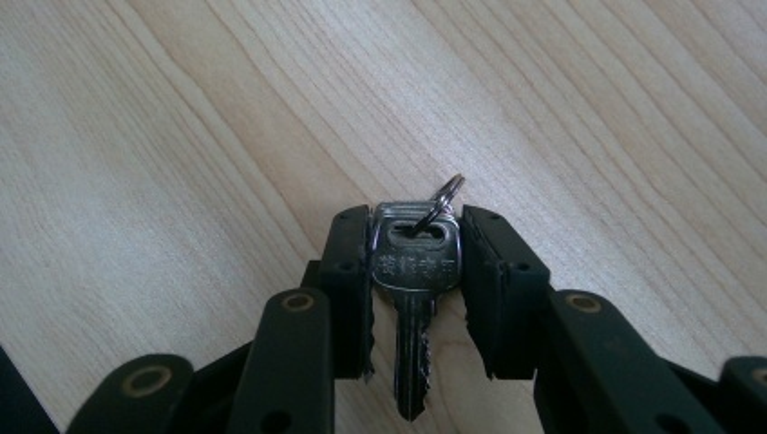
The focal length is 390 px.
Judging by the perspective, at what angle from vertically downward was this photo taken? 5 deg
